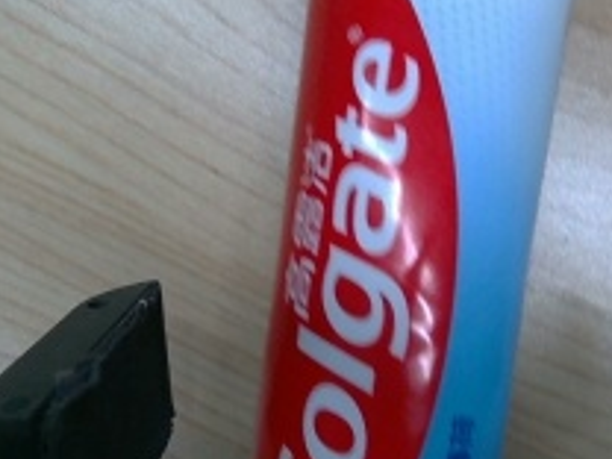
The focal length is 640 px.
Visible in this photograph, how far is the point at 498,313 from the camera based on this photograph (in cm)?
8.9

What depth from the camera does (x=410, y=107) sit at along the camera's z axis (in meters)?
0.090

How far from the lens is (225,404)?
12.1 cm

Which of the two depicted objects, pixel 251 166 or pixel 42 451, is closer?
pixel 42 451

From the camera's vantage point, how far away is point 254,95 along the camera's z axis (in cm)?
12.5

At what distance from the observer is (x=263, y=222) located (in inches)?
4.84

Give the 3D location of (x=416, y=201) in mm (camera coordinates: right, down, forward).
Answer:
(15, -4, 87)

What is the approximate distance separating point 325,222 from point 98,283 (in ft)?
0.185

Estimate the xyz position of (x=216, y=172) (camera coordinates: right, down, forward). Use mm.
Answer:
(-17, -11, 125)

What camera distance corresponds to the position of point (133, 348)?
0.082 meters

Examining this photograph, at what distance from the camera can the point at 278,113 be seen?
0.124m

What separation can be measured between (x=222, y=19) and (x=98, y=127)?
0.032 meters

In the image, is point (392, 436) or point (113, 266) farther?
point (113, 266)

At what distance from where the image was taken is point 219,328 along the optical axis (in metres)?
0.122

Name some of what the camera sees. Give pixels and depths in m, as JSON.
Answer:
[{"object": "Colgate toothpaste tube", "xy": [398, 266], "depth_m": 0.086}]

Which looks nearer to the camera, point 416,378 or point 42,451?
point 42,451

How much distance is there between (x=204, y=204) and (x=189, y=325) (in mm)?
23
